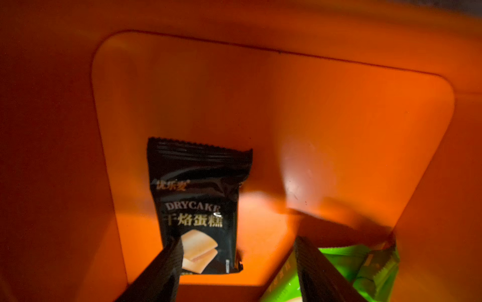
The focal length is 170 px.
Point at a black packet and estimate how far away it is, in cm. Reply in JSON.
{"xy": [198, 174], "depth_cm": 8.7}
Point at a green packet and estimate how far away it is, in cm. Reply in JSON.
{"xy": [369, 268], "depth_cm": 10.6}
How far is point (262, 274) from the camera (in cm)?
12.8
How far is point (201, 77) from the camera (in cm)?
7.9
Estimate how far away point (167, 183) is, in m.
0.09
